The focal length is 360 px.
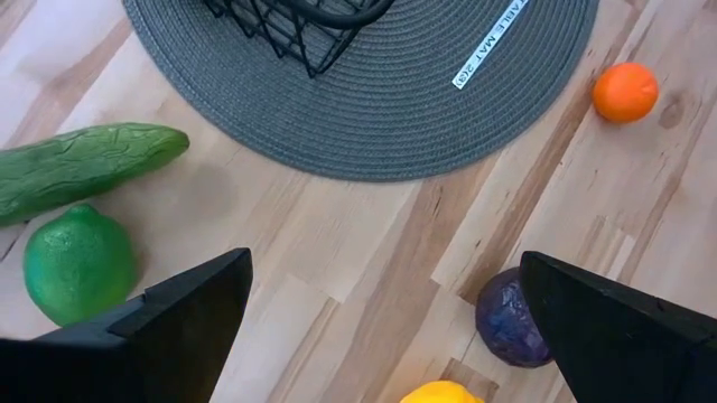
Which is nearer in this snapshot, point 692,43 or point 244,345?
point 244,345

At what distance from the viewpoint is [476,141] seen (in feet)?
0.89

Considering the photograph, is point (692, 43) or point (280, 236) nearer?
point (280, 236)

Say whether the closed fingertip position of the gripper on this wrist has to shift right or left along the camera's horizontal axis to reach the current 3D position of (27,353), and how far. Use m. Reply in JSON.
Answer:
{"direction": "left", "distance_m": 0.048}

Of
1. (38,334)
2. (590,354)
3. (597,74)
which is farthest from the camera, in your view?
(597,74)

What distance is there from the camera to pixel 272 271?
247 mm

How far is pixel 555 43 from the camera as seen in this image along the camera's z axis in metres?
0.28

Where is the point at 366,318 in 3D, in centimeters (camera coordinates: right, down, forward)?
(0.4, 8.0, 25.4)

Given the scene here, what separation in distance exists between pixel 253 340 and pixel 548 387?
21.8 cm

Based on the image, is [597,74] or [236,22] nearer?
[236,22]

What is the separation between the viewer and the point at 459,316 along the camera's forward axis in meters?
0.26

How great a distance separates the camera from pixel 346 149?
258 millimetres

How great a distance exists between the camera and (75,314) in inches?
7.73

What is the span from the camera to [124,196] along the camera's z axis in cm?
23.8

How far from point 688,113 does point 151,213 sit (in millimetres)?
422

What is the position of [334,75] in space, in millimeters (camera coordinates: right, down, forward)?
(-19, -92, 259)

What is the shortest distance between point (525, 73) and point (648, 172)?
5.08 inches

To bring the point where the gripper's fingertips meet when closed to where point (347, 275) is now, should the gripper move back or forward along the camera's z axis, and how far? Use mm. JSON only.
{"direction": "forward", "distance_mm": 144}

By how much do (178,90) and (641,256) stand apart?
1.208ft

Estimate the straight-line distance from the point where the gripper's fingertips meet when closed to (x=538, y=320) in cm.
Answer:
4.2

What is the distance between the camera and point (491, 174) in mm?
272

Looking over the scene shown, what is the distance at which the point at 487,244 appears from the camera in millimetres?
268

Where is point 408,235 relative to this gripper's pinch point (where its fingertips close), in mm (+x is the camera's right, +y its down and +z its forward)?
(24, 3, 151)

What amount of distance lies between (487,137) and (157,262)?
24.9cm

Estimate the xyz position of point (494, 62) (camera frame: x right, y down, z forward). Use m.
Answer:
(0.102, -0.109, 0.276)

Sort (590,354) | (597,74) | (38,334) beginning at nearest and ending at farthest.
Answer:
(590,354), (38,334), (597,74)

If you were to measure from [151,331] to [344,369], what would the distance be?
0.692 feet
